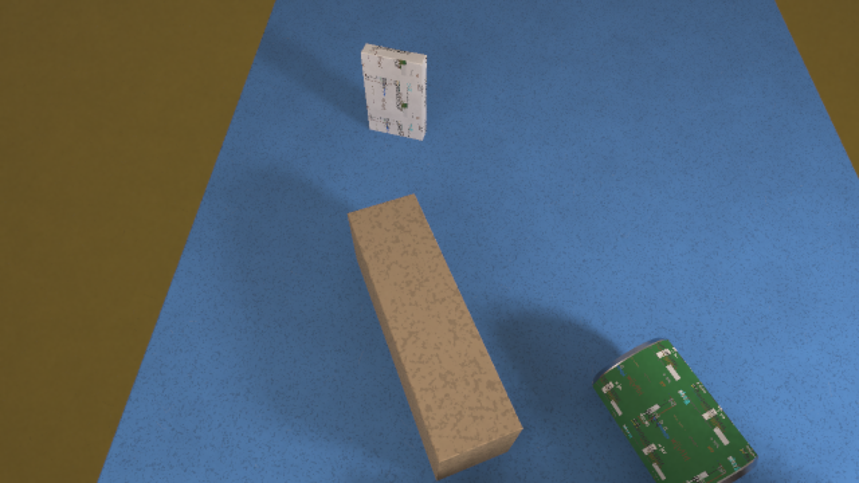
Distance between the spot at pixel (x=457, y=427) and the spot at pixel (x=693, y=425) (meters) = 0.173 m
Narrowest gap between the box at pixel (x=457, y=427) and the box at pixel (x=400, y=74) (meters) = 0.142 m
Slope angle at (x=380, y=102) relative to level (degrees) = 90°
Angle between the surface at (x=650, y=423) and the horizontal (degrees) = 49°
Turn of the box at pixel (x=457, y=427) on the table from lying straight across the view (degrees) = 69°
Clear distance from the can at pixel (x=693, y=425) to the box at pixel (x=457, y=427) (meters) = 0.083 m
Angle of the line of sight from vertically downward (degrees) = 33°
